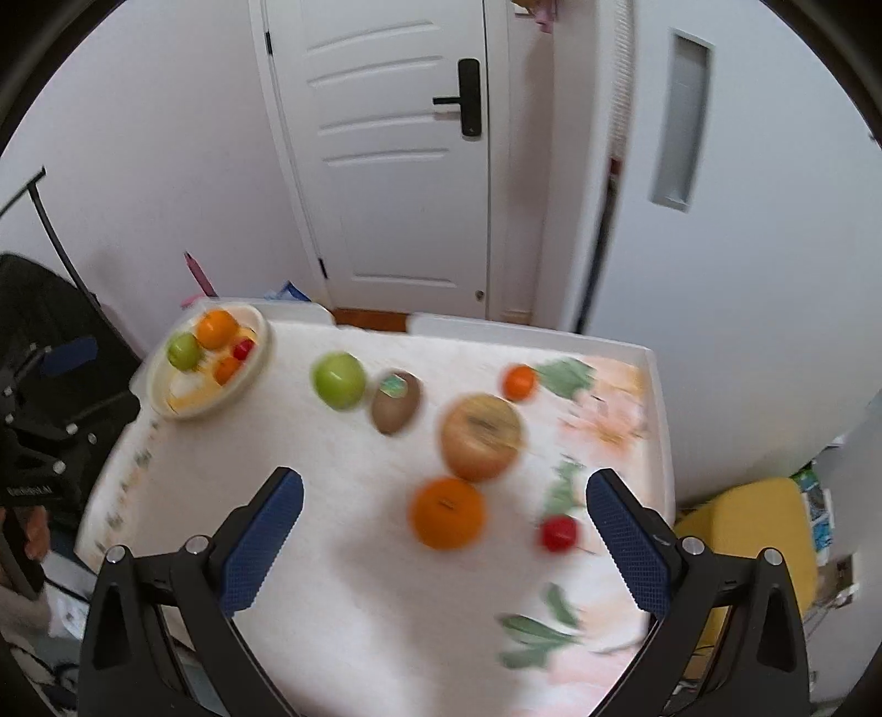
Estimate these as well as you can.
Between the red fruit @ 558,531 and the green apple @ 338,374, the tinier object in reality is the red fruit.
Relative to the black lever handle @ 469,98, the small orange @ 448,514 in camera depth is closer.
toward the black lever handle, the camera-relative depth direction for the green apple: farther
